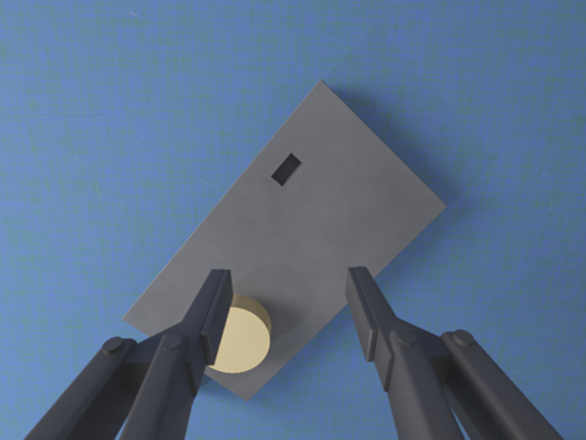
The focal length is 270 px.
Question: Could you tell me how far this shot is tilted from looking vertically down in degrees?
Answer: 14

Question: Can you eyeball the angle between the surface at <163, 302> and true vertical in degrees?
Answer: 90

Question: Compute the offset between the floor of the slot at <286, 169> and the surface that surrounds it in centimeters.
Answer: 1.3

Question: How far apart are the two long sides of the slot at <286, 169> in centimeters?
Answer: 0.9

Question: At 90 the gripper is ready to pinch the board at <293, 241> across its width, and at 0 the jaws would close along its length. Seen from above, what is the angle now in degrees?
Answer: 48

